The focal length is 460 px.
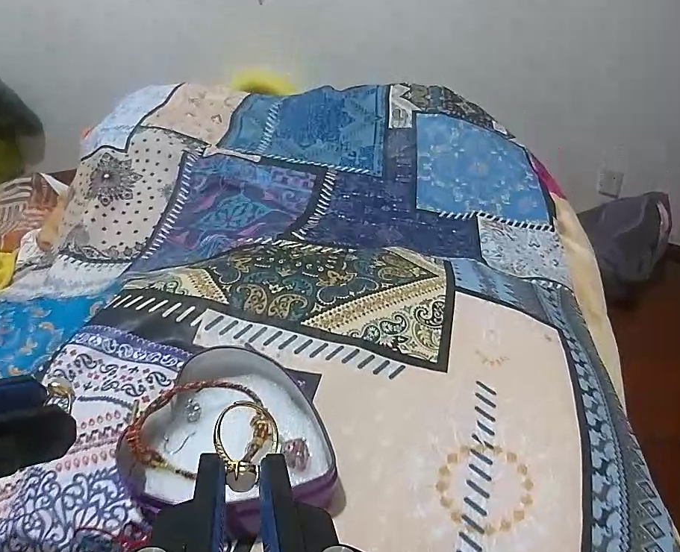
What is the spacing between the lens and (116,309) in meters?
0.286

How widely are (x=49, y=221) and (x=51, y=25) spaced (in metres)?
1.131

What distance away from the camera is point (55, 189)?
36.45 inches

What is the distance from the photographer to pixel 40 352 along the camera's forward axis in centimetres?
28.6

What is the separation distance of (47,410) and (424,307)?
252 mm

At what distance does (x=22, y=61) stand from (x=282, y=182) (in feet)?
4.880

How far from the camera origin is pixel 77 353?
0.847 feet

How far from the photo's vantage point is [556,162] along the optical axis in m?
1.425

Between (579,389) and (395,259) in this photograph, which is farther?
(395,259)

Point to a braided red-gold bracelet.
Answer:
(139, 444)

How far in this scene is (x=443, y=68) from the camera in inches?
51.49

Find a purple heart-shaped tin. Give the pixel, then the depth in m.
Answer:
(318,485), 0.182 m

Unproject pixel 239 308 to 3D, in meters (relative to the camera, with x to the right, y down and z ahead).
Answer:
(-0.065, 0.021, 0.298)

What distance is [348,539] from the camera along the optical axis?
186mm

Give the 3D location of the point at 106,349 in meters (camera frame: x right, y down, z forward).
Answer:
(-0.149, 0.045, 0.266)

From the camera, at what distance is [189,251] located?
467 mm

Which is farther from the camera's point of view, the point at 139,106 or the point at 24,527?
the point at 139,106

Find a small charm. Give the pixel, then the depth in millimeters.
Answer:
[237, 441], 206 millimeters

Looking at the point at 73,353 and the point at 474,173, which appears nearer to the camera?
the point at 73,353

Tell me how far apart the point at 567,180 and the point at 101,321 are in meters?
1.567
